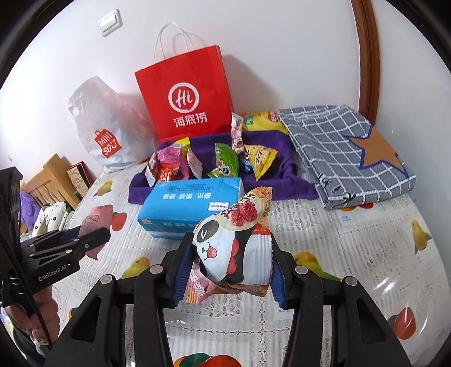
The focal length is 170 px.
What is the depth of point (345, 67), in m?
0.35
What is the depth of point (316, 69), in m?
0.38
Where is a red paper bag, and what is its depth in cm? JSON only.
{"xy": [185, 92], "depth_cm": 37.4}
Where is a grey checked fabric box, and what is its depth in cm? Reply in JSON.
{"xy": [320, 131], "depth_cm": 38.2}
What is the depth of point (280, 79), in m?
0.43
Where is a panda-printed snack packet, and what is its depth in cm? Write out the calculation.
Location: (232, 241)
Edge pixels: (194, 244), (271, 244)
Apparent size = 271 - 194 = 77 px
True size ≈ 4.3 cm
Distance from the camera = focal length * true size / apparent size = 170 * 4.3 / 77 = 9.5 cm
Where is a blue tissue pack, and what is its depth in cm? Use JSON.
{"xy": [174, 207], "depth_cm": 23.7}
